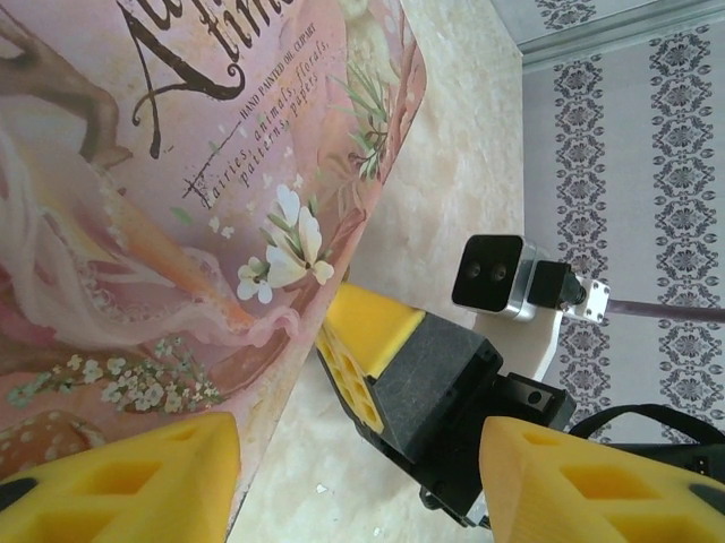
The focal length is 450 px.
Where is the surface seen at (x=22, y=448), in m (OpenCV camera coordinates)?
(-0.055, 0.029, 0.073)

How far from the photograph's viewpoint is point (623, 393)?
651 millimetres

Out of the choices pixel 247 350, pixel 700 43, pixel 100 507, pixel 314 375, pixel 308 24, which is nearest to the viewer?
pixel 100 507

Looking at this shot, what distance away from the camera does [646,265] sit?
2.124 feet

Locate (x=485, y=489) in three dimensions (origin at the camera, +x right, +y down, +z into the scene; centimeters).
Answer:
(2.7, 4.4, 9.2)

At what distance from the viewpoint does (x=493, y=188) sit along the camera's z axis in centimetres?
55.9

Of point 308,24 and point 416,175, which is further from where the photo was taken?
point 416,175

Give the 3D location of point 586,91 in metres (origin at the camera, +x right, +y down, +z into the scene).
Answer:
(0.371, -0.296, 0.708)

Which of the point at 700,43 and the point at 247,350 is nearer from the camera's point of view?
the point at 247,350

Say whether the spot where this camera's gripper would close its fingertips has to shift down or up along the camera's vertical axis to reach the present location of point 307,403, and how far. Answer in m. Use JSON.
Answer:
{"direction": "down", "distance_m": 0.040}

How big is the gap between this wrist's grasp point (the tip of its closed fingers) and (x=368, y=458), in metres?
0.24

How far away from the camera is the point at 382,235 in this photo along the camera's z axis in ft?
1.09

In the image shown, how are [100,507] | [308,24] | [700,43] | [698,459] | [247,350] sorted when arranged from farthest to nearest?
[700,43]
[698,459]
[308,24]
[247,350]
[100,507]

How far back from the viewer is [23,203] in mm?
74

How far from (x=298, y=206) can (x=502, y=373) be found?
141 mm

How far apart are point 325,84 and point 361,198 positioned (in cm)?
3.9

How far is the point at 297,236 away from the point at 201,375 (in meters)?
0.05

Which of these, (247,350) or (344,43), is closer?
(247,350)

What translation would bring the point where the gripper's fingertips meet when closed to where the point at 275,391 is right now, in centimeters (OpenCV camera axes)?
(-2.2, -0.2, 2.8)

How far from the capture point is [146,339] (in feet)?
0.30

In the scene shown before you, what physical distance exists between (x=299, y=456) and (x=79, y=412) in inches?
7.47

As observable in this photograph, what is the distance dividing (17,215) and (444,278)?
380 millimetres

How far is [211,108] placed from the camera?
0.11 meters

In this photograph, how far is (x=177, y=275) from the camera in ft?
0.32

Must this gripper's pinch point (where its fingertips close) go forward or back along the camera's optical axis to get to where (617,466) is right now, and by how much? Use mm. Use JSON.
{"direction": "back", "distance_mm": 23}

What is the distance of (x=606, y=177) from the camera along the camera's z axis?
2.245ft

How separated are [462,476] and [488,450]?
0.301 ft
